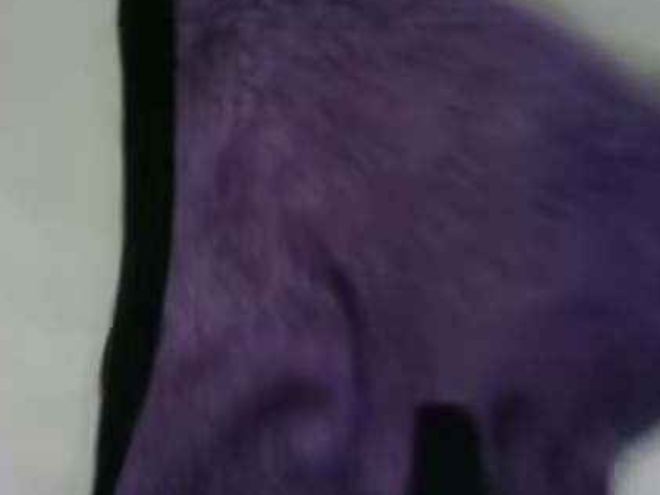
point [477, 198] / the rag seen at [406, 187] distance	1 cm.
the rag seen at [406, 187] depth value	15 cm.
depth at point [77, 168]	17 cm.
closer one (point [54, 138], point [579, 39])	Point [579, 39].
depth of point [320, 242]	15 cm.
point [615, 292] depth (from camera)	15 cm.
